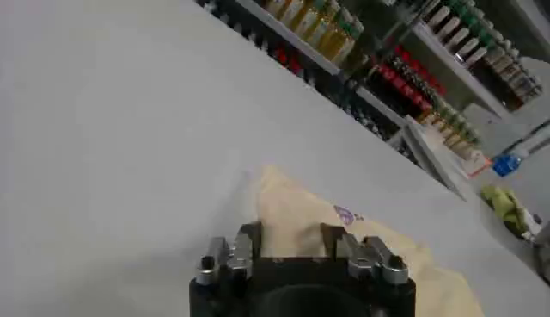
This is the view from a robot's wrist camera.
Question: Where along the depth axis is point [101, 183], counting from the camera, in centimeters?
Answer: 17.4 cm

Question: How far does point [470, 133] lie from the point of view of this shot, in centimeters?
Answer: 157.0 cm

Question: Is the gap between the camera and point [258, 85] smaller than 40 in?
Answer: yes

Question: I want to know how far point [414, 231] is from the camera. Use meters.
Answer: 0.429 m

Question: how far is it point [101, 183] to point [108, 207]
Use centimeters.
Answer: 1.8 cm

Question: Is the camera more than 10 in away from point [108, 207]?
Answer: no

